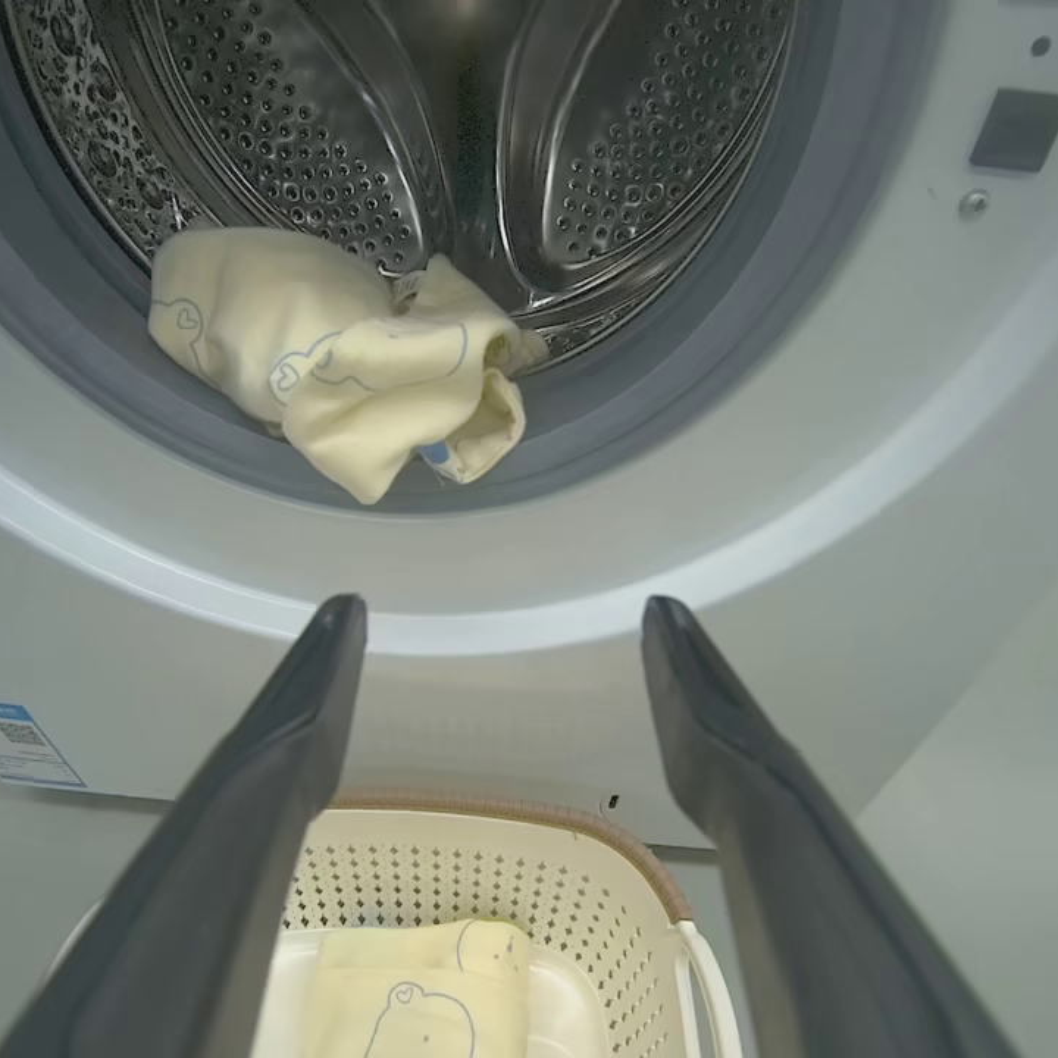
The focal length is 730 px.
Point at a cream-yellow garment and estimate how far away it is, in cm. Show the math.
Position in the image: (422, 989)
Endpoints: (310, 988), (526, 988)
Size in the image = 526 - 310 = 216 px
Real size ≈ 12.3 cm
Distance = focal length × real size / size in the image = 730 × 12.3 / 216 = 41.6 cm
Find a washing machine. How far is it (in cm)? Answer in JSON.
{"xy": [886, 237], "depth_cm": 22.5}
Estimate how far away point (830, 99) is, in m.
0.198
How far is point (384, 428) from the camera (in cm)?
25.6
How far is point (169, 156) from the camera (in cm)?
53.0
